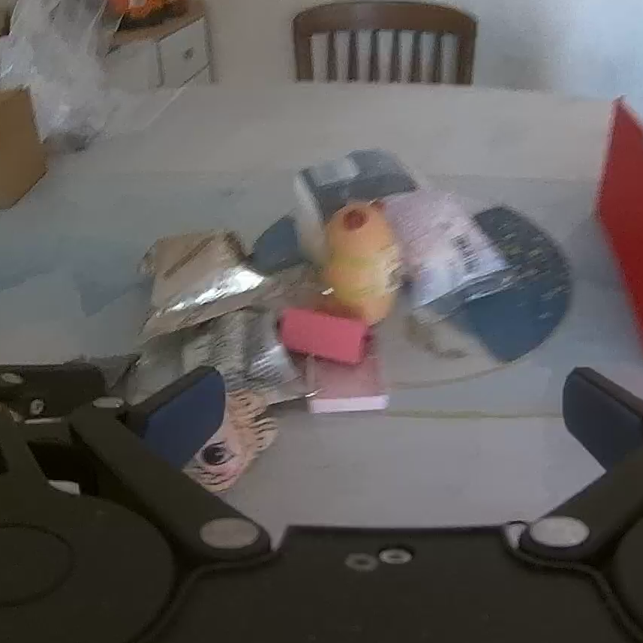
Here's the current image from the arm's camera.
(1) After a quarter turn clockwise of the image, which of the yellow plush toy or the striped plush tiger lies closer to the right edge?
Solution: the yellow plush toy
(2) For a person facing the camera, which one is on their left, the striped plush tiger or the pink notepad?
Solution: the pink notepad
(3) Compared with the striped plush tiger, does the pink roll have more room between it and the photo's bottom edge?
Solution: yes
(4) Does nudging the striped plush tiger on its left side, as the camera sees it, move it farther or closer, relative to the yellow plush toy?
Solution: closer
